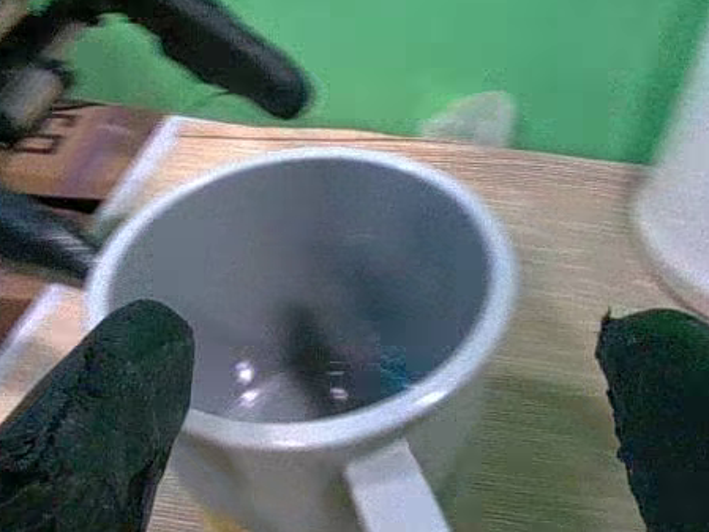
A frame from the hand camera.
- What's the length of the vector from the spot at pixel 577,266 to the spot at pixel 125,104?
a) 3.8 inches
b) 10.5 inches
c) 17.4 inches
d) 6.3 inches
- b)
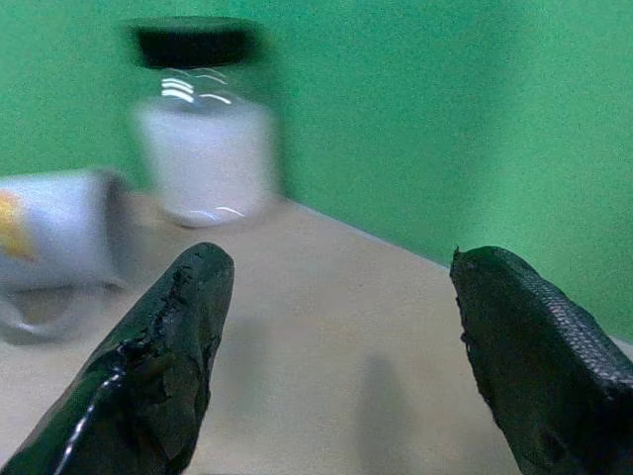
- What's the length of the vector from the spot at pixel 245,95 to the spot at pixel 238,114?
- 0.7 inches.
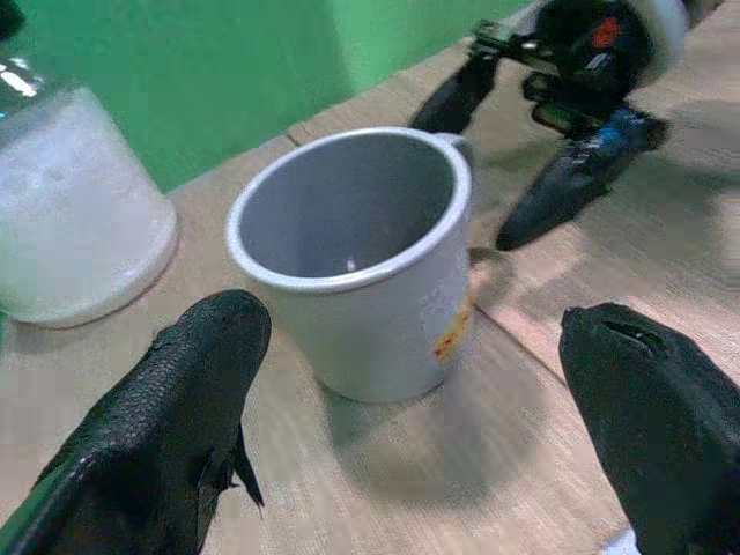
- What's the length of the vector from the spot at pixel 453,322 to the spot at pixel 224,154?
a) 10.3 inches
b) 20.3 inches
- a)
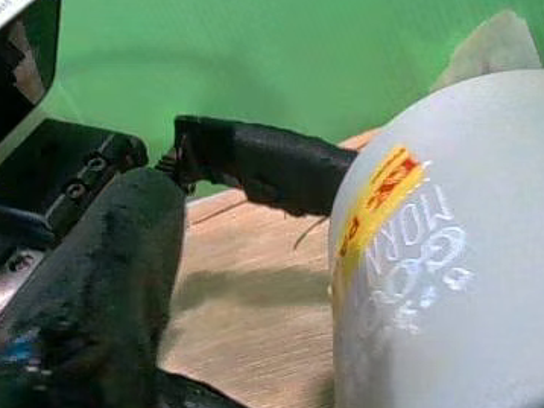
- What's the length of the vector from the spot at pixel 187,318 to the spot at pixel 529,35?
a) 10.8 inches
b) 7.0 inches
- b)
